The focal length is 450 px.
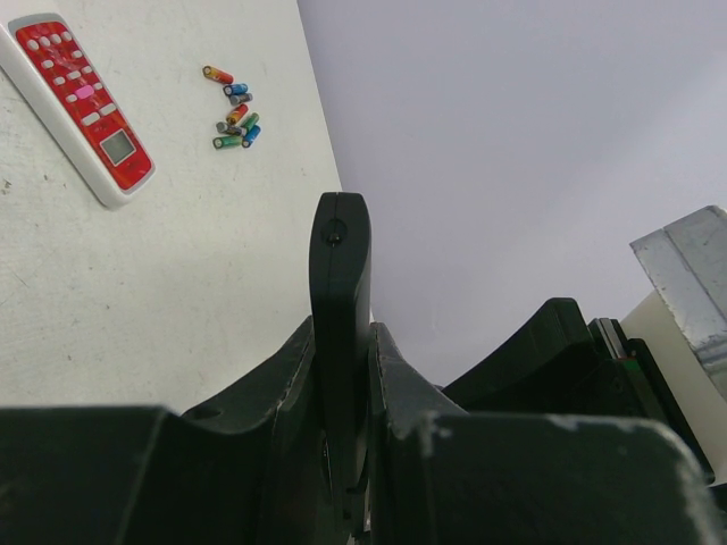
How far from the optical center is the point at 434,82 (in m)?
0.795

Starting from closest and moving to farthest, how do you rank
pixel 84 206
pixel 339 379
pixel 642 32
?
pixel 339 379, pixel 84 206, pixel 642 32

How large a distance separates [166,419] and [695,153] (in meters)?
0.908

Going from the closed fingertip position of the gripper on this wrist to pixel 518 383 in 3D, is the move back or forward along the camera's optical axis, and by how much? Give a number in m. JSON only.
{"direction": "forward", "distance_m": 0.027}

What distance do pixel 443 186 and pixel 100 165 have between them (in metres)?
0.635

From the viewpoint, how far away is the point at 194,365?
0.333 meters

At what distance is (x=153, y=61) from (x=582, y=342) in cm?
37.7

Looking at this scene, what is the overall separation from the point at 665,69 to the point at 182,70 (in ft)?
2.419

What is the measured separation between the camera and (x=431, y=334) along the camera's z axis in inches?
33.60

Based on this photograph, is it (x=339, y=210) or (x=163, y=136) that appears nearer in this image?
(x=339, y=210)

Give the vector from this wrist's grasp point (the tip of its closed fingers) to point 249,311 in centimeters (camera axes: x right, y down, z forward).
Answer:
(-10.1, 1.5, 27.5)

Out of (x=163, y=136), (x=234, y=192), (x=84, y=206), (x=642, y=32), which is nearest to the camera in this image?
(x=84, y=206)

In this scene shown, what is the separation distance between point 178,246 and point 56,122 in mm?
120

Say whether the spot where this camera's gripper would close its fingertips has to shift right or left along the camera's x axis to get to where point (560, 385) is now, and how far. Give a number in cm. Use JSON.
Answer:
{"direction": "right", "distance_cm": 8.4}

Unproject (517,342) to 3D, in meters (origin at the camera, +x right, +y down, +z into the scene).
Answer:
(0.063, 0.026, 0.180)

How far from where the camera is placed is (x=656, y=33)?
2.321 feet

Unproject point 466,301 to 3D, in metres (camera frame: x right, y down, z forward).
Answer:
(0.195, 0.044, 0.830)

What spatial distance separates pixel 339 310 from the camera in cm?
9.2

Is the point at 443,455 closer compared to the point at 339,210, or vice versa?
the point at 443,455

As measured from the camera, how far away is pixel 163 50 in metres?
0.376

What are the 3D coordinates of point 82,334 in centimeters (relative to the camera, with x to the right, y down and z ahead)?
(-15.6, 3.2, 24.7)

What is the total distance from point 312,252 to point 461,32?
822mm

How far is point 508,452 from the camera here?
0.032 m

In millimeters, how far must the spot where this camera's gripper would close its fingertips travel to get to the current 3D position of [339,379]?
41

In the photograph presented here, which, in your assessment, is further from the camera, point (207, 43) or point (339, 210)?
point (207, 43)

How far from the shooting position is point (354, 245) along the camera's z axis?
9.5 centimetres

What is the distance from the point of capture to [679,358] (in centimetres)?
14.6
